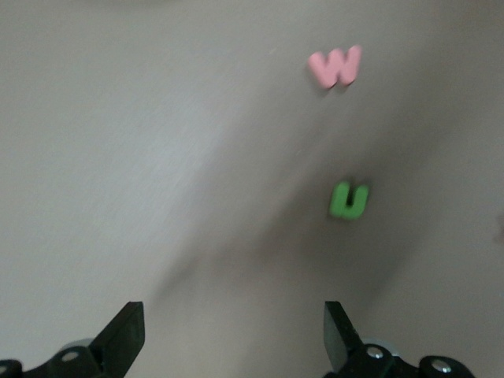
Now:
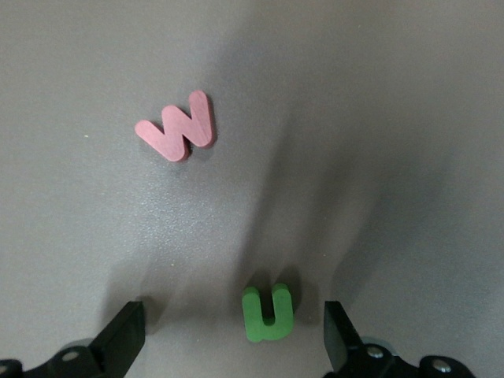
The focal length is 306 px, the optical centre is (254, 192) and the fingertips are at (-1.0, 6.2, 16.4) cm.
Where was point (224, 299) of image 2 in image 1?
[321, 185]
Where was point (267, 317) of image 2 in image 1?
[348, 203]
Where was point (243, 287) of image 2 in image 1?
[337, 181]
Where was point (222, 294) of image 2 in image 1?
[322, 182]
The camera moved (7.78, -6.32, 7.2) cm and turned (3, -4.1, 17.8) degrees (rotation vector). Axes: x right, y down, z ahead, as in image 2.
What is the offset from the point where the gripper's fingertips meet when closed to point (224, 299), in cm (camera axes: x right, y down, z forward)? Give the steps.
In image 1: (321, 185)
Lens distortion: small
Corrected for the turn = (321, 185) rotated by (-3, 4.1, -17.8) degrees = (341, 177)
Parallax in y = 177 − 299 = -122 px
Pixels from centre = 177 − 192 = -15 px
Depth = (focal length × move down − pixels from centre × move ahead) / parallax = (306 × (-6.32) − (-15) × 7.2) / (-122) = (-1933.92 − (-108)) / (-122) = -1825.92 / (-122) = 15.0 cm
Right of the camera = (x − centre x) × depth / focal length = (224 − 254) × 15.0 / 306 = -1.5 cm
Down from the camera = (y − centre y) × depth / focal length = (299 − 192) × 15.0 / 306 = 5.2 cm
Offset = (right, down, depth) − fingertips = (-1.5, 5.2, 15.0) − (-1.0, 6.2, 16.4) = (-0.5, -1.0, -1.4) cm
Between the fingers? maybe
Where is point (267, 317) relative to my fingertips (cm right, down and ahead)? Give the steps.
In image 1: (348, 203)
Lens distortion: small
Corrected for the turn = (348, 203) rotated by (-3, 4.1, -17.8) degrees = (374, 186)
Parallax in y = 186 − 317 = -131 px
Pixels from centre = 186 − 192 = -6 px
Depth = (focal length × move down − pixels from centre × move ahead) / parallax = (306 × (-6.32) − (-6) × 7.2) / (-131) = (-1933.92 − (-43.2)) / (-131) = -1890.72 / (-131) = 14.4 cm
Right of the camera = (x − centre x) × depth / focal length = (267 − 254) × 14.4 / 306 = 0.6 cm
Down from the camera = (y − centre y) × depth / focal length = (317 − 192) × 14.4 / 306 = 5.9 cm
Offset = (right, down, depth) − fingertips = (0.6, 5.9, 14.4) − (-1.0, 6.2, 16.4) = (1.6, -0.3, -2.0) cm
Between the fingers? yes
